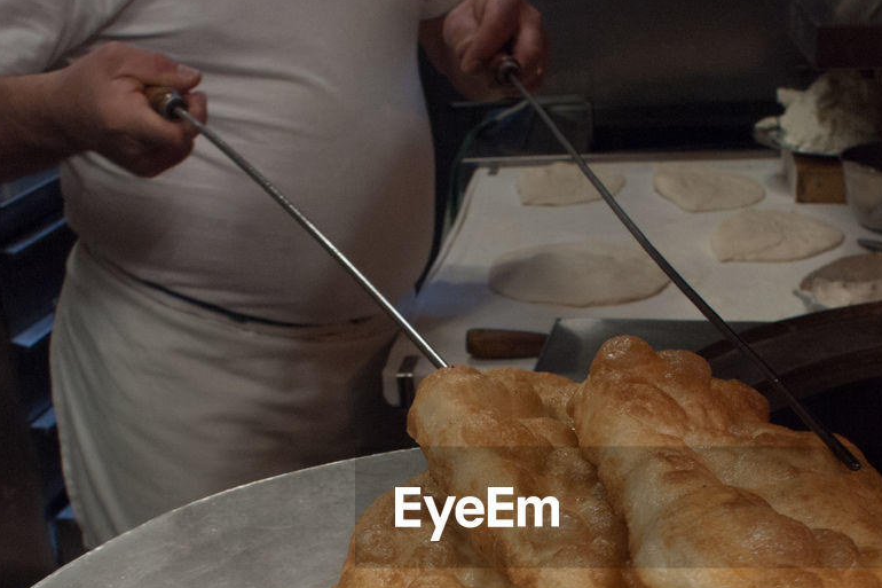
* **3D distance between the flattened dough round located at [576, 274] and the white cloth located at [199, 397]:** 0.52 metres
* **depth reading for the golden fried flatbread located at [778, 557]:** 0.70 metres
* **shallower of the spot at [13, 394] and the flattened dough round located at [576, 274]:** the flattened dough round located at [576, 274]
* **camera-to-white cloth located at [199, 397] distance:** 1.85 metres
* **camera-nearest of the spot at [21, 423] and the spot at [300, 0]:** the spot at [300, 0]
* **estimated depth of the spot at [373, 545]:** 0.86 metres
